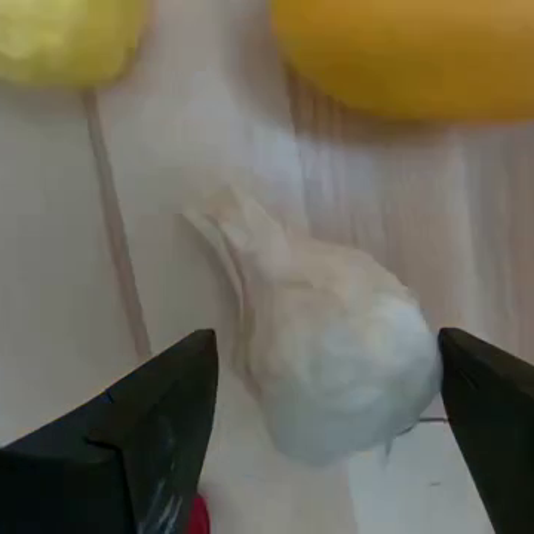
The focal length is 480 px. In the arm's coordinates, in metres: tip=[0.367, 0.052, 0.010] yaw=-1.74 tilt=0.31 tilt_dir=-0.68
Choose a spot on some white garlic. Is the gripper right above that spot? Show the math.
White garlic: at (331, 349)
Going straight down, the gripper lands at: (330, 351)
Gap right in the picture ~ -0.004 m
Gap up in the picture ~ 0.004 m
Picture right, in the arm's axes = (cos(yaw), sin(yaw)) = (cos(-1.74), sin(-1.74)) = (-0.168, -0.986)
Picture up, in the arm's axes = (-sin(yaw), cos(yaw)) = (0.986, -0.168)
Move = gap right * picture right + gap up * picture up = -0.004 * (-0.168, -0.986) + 0.004 * (0.986, -0.168) = (0.005, 0.003) m
Target = tip + move = (0.367, 0.052) + (0.005, 0.003) = (0.372, 0.055) m
Length of the move = sqrt(0.005**2 + 0.003**2) = 0.006 m
Lined up (within 0.02 m)? 0.006 < 0.02, so yes
